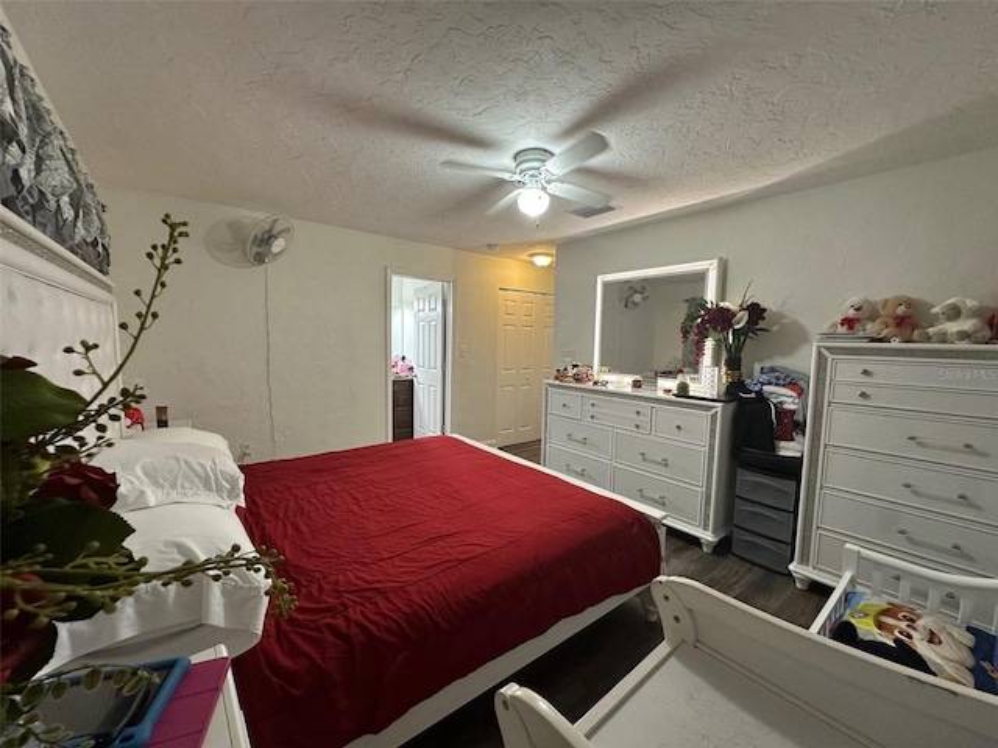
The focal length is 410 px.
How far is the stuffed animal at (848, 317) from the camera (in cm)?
228.3
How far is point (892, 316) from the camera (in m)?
2.145
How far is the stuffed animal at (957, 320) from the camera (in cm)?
192.9
